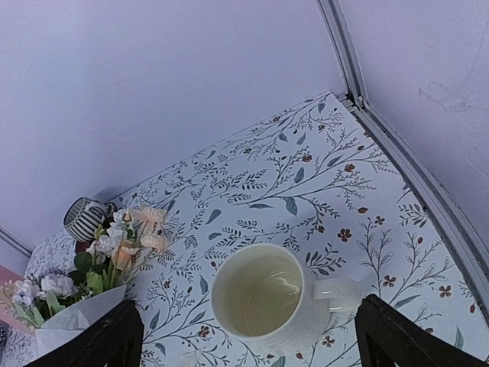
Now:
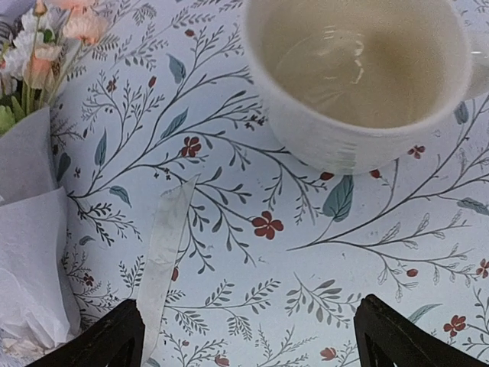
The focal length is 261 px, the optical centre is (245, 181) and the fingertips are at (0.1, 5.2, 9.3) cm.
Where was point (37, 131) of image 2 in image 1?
[116, 297]
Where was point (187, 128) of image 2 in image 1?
[204, 321]
